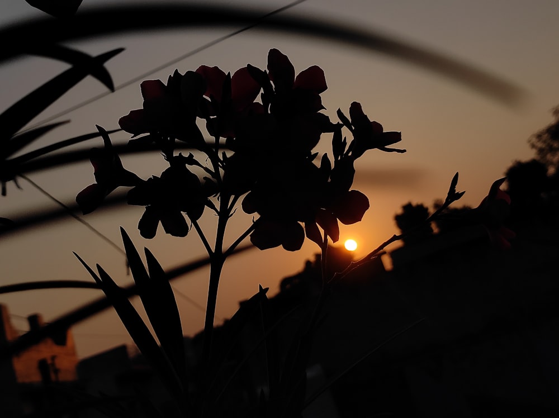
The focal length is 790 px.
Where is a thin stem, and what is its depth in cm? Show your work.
Pixel: (215, 279)
Opposite edges: (203, 370), (225, 194)
Size in the image = sqrt((225 - 203)^2 + (370 - 194)^2) = 177 px
Physical size ≈ 10.4 cm
Distance from the camera = focal length * physical size / size in the image = 790 * 10.4 / 177 = 46.4 cm
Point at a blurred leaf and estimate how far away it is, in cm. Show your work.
Pixel: (137, 331)
Opposite edges: (75, 252), (182, 397)
Size in the image = sqrt((182 - 75)^2 + (397 - 252)^2) = 180 px
Physical size ≈ 10.6 cm
Distance from the camera = focal length * physical size / size in the image = 790 * 10.6 / 180 = 46.5 cm
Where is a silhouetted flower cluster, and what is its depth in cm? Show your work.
Pixel: (250, 152)
Opposite edges: (98, 152), (402, 150)
Size in the image = sqrt((402 - 98)^2 + (152 - 150)^2) = 304 px
Physical size ≈ 17.0 cm
Distance from the camera = focal length * physical size / size in the image = 790 * 17.0 / 304 = 44.2 cm
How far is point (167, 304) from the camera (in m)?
0.474
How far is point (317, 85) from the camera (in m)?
0.459
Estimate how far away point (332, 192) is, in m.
0.441
